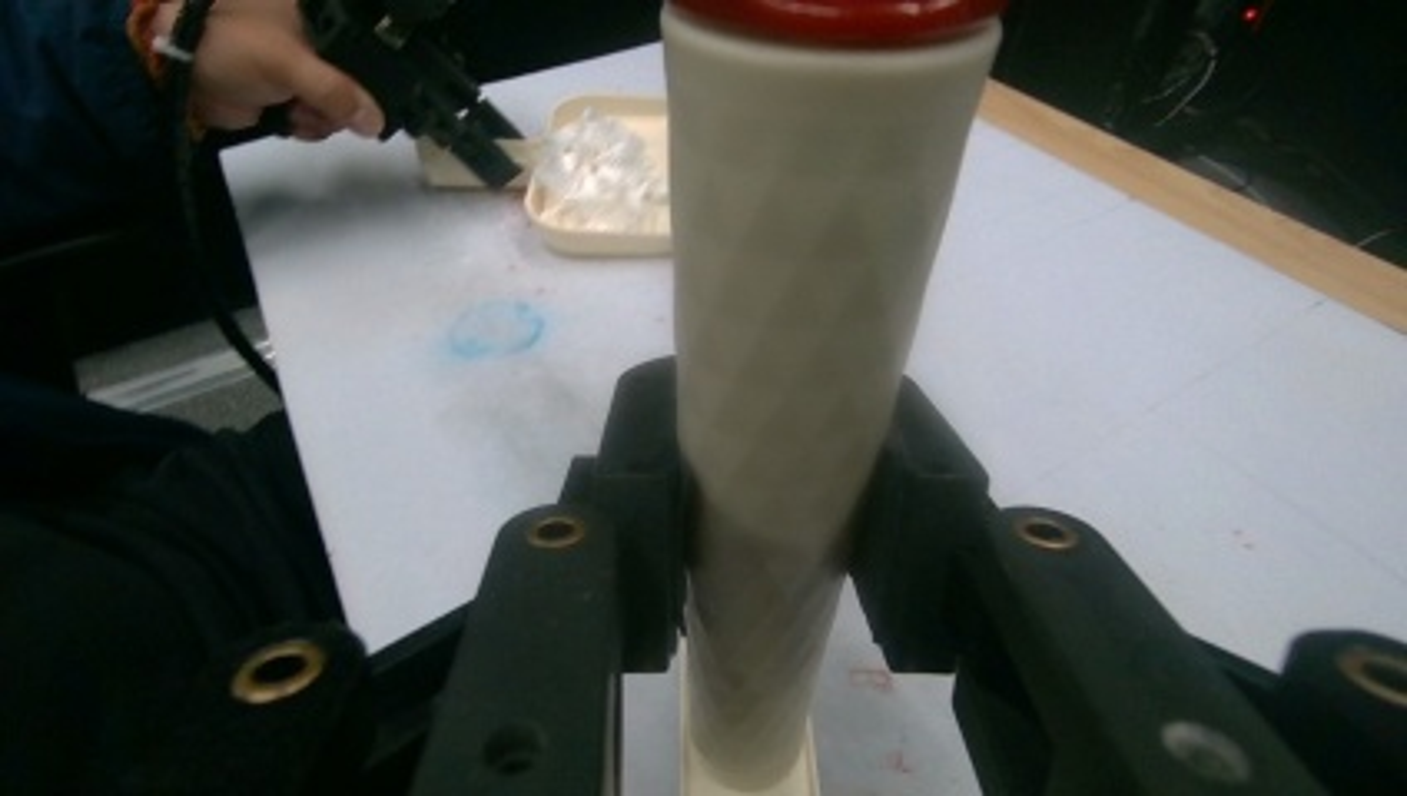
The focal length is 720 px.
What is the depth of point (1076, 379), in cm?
34.6
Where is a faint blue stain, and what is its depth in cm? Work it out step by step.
Location: (496, 330)
Edge pixels: (452, 330), (542, 330)
Size in pixels = 542 − 452 = 90 px
True size ≈ 4.7 cm
Depth = focal length × true size ÷ size in pixels = 720 × 4.7 ÷ 90 = 37.6 cm
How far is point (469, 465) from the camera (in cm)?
31.5
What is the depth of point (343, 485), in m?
0.31
